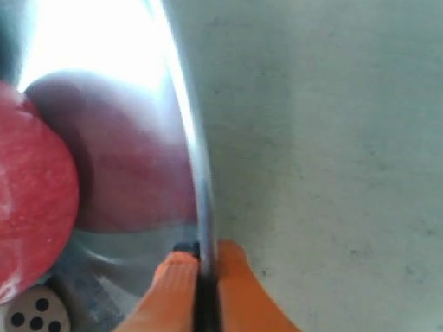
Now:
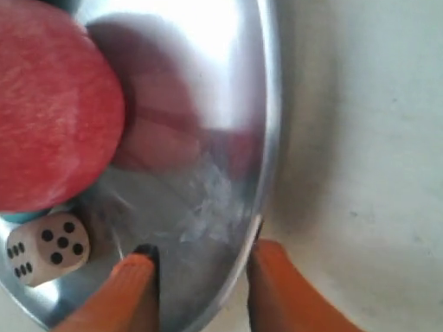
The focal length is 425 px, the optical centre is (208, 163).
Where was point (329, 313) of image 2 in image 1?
on the gripper
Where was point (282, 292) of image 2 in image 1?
on the gripper
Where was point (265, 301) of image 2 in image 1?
on the gripper
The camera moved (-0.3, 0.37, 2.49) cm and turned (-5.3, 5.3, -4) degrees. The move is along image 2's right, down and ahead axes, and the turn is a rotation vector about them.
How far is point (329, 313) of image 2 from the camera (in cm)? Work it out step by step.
In image 1: it moves with the camera, so can't triangulate
Estimated depth ~ 8.2 cm
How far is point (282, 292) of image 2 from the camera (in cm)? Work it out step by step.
In image 1: it moves with the camera, so can't triangulate
Estimated depth ~ 8.9 cm
